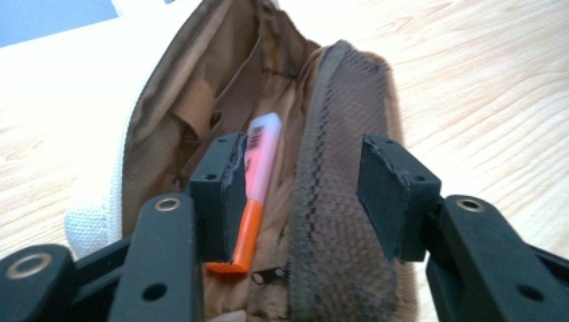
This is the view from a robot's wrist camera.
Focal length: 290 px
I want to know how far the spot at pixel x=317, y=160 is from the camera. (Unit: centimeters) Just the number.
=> 14.9
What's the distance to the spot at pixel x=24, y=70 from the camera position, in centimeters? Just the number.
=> 31.5
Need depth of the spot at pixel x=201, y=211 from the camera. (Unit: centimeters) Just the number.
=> 7.9
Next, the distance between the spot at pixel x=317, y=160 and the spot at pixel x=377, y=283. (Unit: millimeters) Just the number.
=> 63
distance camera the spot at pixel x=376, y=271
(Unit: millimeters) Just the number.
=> 124
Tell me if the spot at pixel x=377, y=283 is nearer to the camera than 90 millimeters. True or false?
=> False
